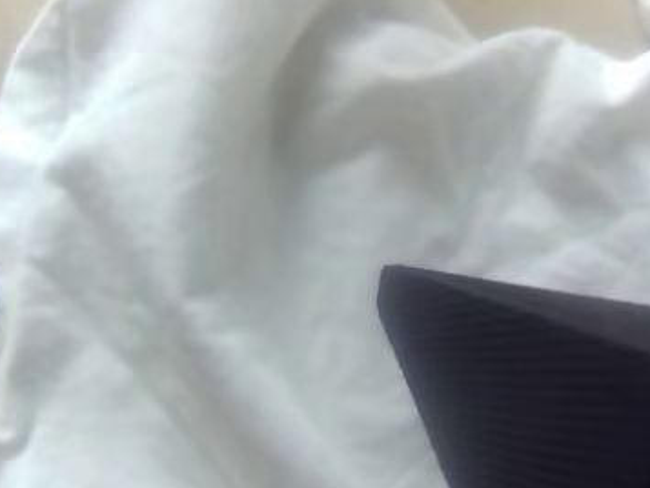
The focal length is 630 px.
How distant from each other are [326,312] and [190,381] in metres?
0.058

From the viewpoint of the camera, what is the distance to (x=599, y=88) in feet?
0.943

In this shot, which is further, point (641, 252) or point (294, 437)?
point (641, 252)

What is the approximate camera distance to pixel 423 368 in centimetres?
10.1

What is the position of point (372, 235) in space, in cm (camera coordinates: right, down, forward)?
(1.9, -0.3, 25.0)

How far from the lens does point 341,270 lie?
245 millimetres

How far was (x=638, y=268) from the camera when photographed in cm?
28.8

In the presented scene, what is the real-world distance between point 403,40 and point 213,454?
18.3 cm

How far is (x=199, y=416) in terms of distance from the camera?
232 millimetres

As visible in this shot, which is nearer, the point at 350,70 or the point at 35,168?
the point at 35,168

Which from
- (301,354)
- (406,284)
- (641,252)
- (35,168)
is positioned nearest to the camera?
(406,284)

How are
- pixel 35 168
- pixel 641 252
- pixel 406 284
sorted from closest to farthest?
pixel 406 284
pixel 35 168
pixel 641 252

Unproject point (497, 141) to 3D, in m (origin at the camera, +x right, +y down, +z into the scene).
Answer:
(0.078, -0.042, 0.269)

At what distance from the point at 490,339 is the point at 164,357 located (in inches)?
6.68

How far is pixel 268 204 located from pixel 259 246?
16 mm

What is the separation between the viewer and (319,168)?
0.244 m

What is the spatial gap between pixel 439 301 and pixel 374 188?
0.159 metres

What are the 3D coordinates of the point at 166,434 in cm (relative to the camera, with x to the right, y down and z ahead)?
(-5.7, 7.5, 22.8)

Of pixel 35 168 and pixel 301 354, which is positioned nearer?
pixel 35 168

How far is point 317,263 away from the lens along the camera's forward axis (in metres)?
0.243

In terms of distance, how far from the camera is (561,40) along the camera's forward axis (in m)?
0.281

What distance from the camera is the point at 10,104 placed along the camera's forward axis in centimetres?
21.0

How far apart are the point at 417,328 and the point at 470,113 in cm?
18.4
